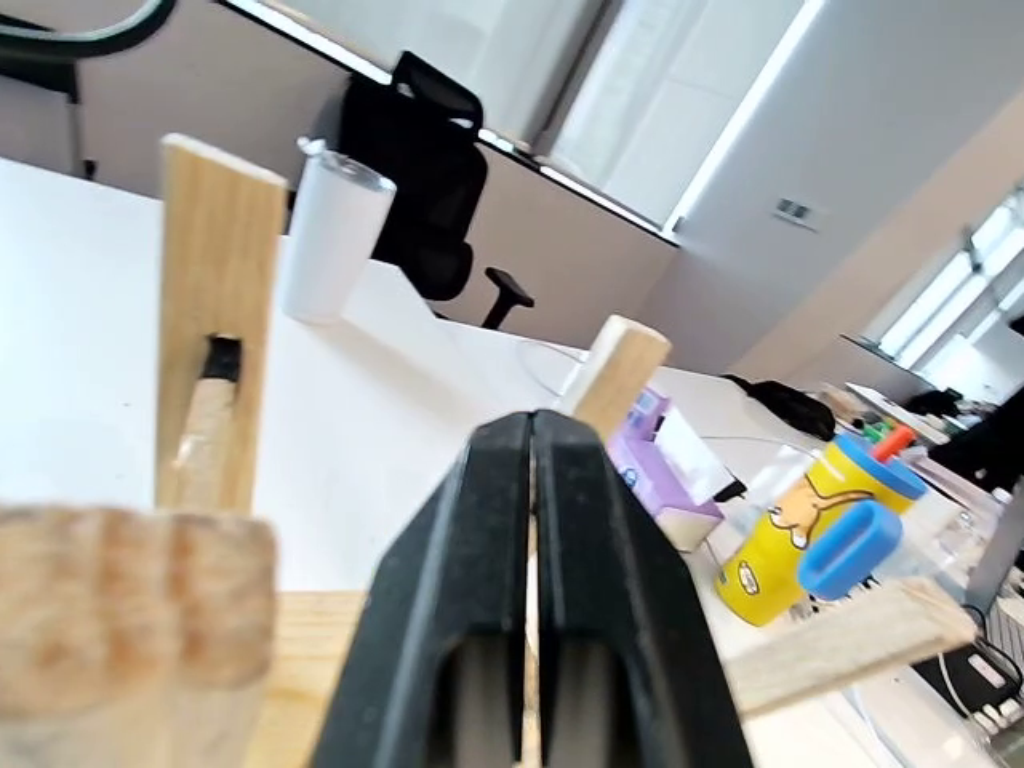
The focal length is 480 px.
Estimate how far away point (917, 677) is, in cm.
55.8
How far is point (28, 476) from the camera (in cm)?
27.2
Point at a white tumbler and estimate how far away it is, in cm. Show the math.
Position in the image: (343, 204)
Edge pixels: (325, 324), (349, 159)
Apparent size = √((349 - 325)² + (324 - 159)²) = 167 px
Physical size ≈ 17.8 cm
Distance = focal length · physical size / apparent size = 480 · 17.8 / 167 = 51.2 cm
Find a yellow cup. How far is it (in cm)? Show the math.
Position in the image: (759, 584)
Edge pixels: (734, 610), (881, 463)
Apparent size = √((881 - 734)² + (610 - 463)²) = 208 px
Physical size ≈ 19.9 cm
Distance = focal length · physical size / apparent size = 480 · 19.9 / 208 = 45.9 cm
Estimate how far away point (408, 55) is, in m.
1.31
